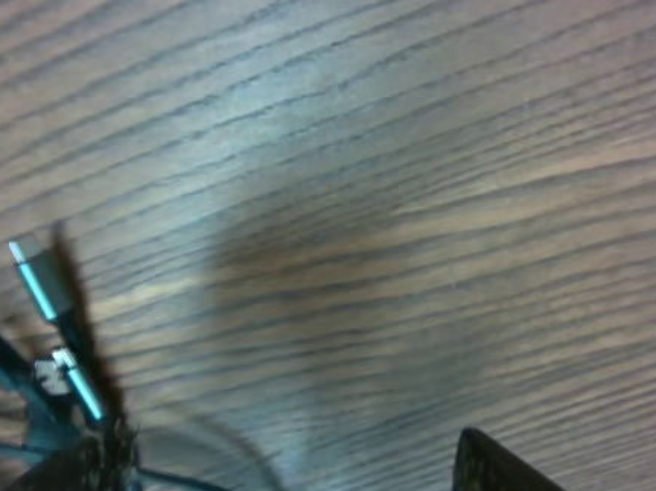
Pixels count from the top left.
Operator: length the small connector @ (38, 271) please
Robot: 1.2 inches
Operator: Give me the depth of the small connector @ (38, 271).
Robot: 6.7 inches
